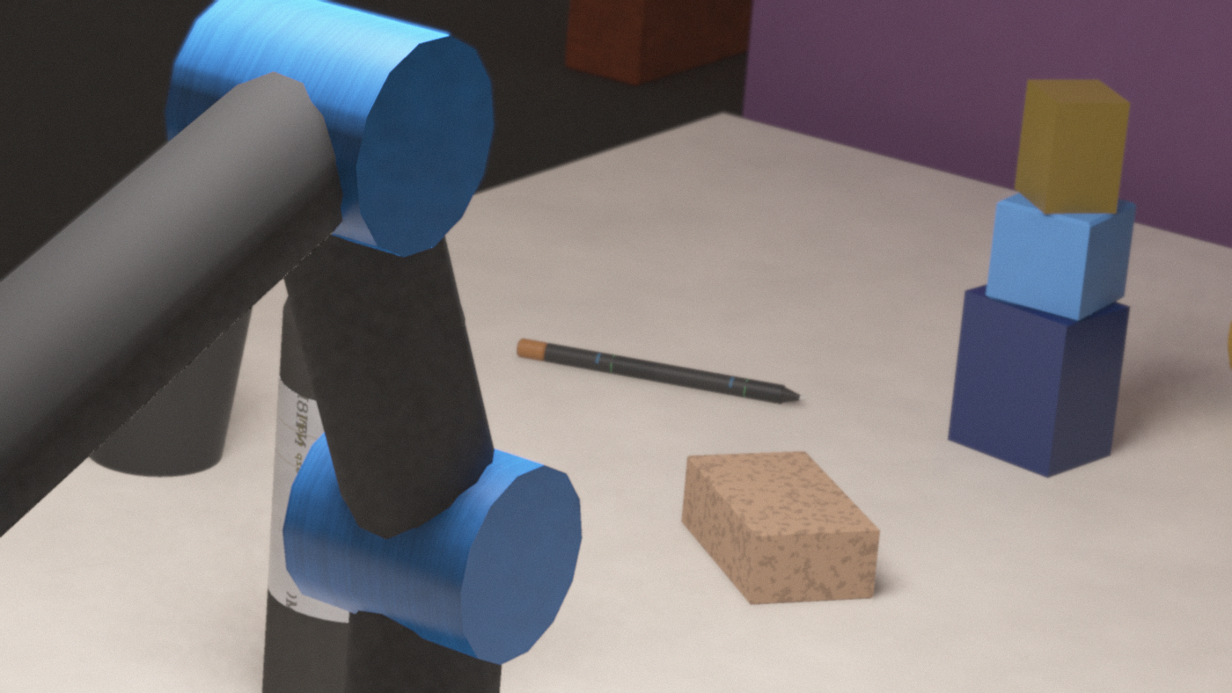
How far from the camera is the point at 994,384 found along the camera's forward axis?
1.58 metres

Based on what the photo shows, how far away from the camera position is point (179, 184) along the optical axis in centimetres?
97.4

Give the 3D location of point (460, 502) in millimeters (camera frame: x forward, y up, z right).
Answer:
(1106, -45, -44)

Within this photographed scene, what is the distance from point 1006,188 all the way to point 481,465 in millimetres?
924

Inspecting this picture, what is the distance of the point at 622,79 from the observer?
462.3 centimetres

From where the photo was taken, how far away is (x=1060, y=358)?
5.091ft

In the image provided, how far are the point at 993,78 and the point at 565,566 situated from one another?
89.0 cm

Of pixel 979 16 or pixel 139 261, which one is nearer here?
pixel 139 261

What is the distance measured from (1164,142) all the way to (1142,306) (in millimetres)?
173

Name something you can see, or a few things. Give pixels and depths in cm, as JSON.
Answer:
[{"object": "box", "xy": [780, 528], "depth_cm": 141.7}, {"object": "pen", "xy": [656, 372], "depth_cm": 163.4}]

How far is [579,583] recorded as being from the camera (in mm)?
1426

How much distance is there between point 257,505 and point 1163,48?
2.115 ft

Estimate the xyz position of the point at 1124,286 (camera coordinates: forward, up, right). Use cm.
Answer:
(158.0, 2.5, 20.7)

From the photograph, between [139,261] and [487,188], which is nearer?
[139,261]

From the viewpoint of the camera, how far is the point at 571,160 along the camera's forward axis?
14.135ft

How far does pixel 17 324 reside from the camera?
0.92 m

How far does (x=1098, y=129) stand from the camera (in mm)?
1538

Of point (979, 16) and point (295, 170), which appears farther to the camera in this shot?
point (979, 16)
